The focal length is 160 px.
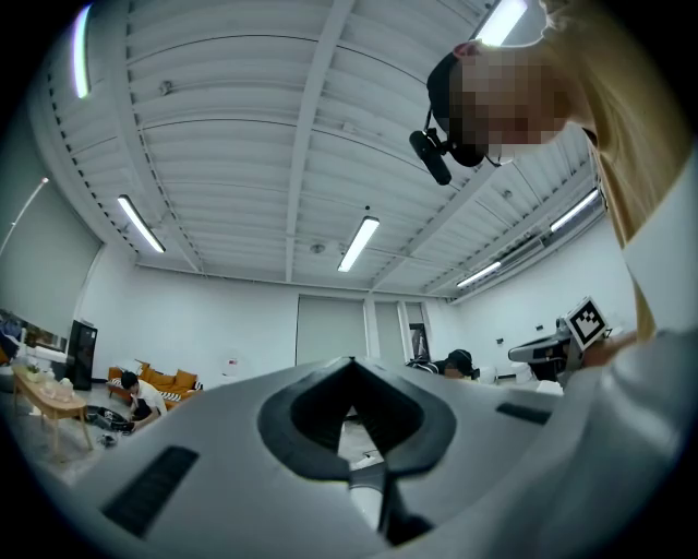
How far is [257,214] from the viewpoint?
1.860 m

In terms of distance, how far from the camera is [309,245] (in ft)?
8.166

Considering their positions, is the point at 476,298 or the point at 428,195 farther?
the point at 476,298

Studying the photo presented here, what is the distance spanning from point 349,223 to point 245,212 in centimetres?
134.9

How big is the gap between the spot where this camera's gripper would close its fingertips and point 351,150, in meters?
1.706

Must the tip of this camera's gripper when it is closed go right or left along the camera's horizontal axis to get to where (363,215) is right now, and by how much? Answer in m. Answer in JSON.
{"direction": "right", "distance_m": 0.179}

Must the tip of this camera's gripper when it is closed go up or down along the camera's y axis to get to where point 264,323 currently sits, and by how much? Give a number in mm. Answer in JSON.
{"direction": "down", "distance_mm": 802}

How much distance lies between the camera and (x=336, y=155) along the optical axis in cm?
133.4

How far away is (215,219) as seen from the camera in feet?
5.937

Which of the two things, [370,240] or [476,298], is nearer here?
[370,240]

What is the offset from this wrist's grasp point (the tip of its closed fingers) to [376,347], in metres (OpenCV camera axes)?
(0.583, 1.442, 3.234)

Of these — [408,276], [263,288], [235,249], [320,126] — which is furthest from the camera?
[408,276]

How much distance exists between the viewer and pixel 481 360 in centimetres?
359.8

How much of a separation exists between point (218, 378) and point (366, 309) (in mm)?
3224

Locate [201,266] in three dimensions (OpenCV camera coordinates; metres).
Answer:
(-2.862, -0.213, 2.557)

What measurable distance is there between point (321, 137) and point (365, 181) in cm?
64.0

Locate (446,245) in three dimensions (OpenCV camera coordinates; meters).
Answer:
(1.737, -0.587, 2.664)

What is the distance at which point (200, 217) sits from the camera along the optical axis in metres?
1.719

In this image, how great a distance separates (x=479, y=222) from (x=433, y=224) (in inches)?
35.15

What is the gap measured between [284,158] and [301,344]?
9.665 ft

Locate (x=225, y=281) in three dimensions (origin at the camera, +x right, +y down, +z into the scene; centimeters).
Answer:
(-248.3, 6.4, 285.3)

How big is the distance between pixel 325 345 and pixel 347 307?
3.224 feet

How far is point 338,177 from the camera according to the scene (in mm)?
1545

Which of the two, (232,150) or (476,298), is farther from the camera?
(476,298)

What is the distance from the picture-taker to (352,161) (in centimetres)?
138.9

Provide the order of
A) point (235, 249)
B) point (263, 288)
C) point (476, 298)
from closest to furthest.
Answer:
point (235, 249)
point (263, 288)
point (476, 298)

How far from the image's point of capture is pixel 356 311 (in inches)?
146.49
